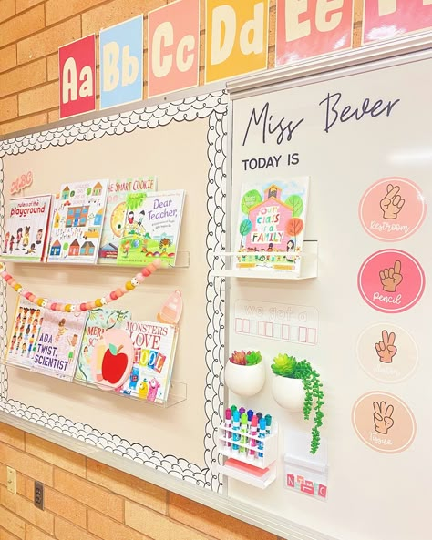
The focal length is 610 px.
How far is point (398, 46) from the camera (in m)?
1.596
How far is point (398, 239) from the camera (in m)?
1.633
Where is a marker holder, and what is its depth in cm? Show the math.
Position in the image: (248, 455)
Endpoints: (218, 433), (275, 473)
Size in pixels = √((275 − 218)² + (473 − 433)²) = 70 px
Physical size ≈ 20.6 cm
Distance = focal length × physical size ÷ size in pixels = 610 × 20.6 ÷ 70 = 179.5 cm
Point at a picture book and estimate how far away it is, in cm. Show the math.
Position in the image: (272, 225)
Endpoints: (260, 269), (284, 180)
Size in pixels = √((284 − 260)² + (269 − 180)²) = 92 px
Physical size ≈ 26.4 cm
Distance = focal length × physical size ÷ size in pixels = 610 × 26.4 ÷ 92 = 175.0 cm
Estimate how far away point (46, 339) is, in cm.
234.8
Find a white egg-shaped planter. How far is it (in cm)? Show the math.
Position in the image: (244, 378)
Endpoints: (225, 377), (264, 380)
Size in pixels = √((264 − 225)² + (380 − 377)²) = 39 px
Physical size ≈ 11.6 cm
Distance = focal length × physical size ÷ size in pixels = 610 × 11.6 ÷ 39 = 181.4 cm
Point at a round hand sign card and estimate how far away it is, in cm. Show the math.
Position in the image: (391, 280)
Endpoints: (358, 276), (424, 286)
Size in pixels = √((424 − 358)² + (286 − 276)²) = 67 px
Physical size ≈ 17.8 cm
Distance = focal length × physical size ÷ size in pixels = 610 × 17.8 ÷ 67 = 162.1 cm
